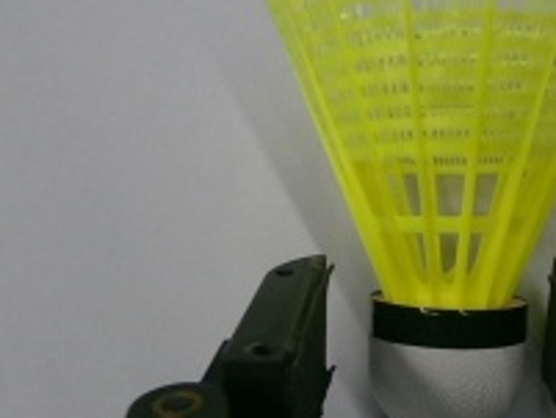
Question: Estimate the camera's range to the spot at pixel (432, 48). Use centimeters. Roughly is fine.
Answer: 8

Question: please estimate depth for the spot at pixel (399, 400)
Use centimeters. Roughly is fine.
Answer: 9

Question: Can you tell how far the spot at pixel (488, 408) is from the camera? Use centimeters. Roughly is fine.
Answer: 9

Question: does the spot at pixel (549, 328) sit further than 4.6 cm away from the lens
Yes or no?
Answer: Yes.

